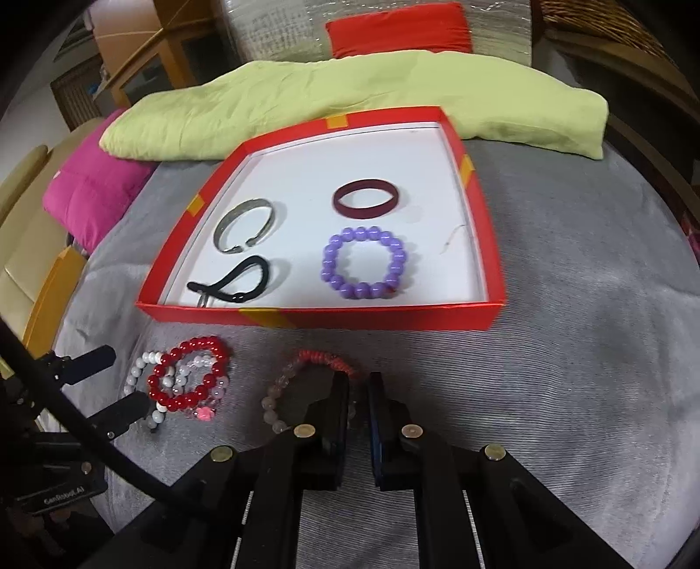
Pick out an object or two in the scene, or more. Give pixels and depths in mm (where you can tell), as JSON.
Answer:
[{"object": "red cord", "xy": [306, 372]}, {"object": "red box", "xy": [490, 245], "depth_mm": 132}, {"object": "red bead bracelet", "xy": [188, 372]}]

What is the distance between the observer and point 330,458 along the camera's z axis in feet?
0.230

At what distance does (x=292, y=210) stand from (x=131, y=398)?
191mm

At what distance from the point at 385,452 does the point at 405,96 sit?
1.186ft

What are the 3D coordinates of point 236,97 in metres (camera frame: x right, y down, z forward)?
(-0.183, -0.327, 0.290)

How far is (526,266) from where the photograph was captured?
15.5 centimetres

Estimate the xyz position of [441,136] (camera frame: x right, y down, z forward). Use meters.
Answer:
(0.095, -0.189, 0.240)

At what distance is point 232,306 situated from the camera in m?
0.175

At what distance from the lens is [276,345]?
0.156 m

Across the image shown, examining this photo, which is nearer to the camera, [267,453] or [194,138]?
[267,453]

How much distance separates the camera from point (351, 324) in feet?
0.476

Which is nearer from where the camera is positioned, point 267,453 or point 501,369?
point 267,453

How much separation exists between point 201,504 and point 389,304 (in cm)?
13.3

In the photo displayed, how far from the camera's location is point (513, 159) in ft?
0.740

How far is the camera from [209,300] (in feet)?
0.594

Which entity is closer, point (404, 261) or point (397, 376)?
point (397, 376)

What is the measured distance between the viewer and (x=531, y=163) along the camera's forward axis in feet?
0.720

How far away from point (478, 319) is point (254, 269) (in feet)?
0.508
